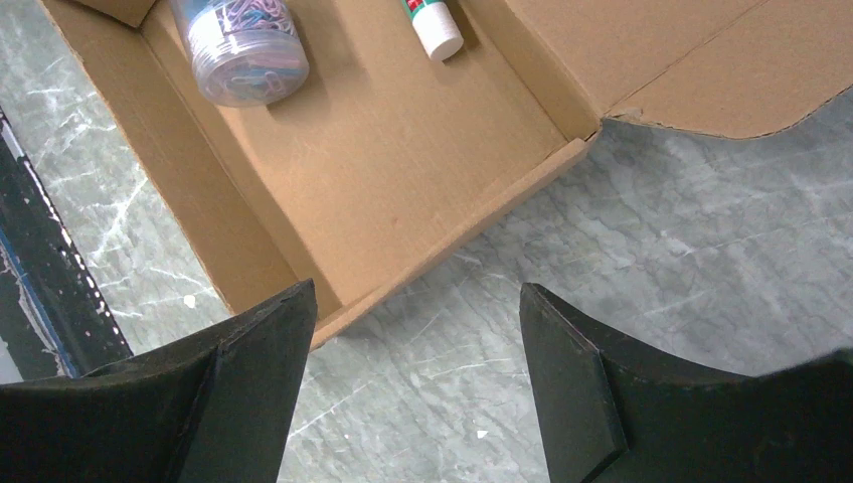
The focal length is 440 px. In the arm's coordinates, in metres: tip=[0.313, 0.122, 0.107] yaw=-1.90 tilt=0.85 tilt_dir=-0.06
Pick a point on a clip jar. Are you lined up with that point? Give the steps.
Clip jar: at (240, 45)
Going straight down, the gripper lands at: (476, 262)
Error right in the picture ≈ -0.106 m
Error up in the picture ≈ 0.110 m
Picture right, in the arm's axes = (cos(yaw), sin(yaw)) = (cos(-1.90), sin(-1.90)) = (-0.323, -0.946)
Picture up, in the arm's axes = (-sin(yaw), cos(yaw)) = (0.946, -0.323)
Move = error right × picture right + error up × picture up = -0.106 × (-0.323, -0.946) + 0.110 × (0.946, -0.323) = (0.138, 0.065) m
Target = tip + move = (0.313, 0.122) + (0.138, 0.065) = (0.451, 0.187) m
Distance to move = √(0.138² + 0.065²) = 0.153 m
Lined up (within 0.02 m)? 0.153 ≥ 0.02, so no
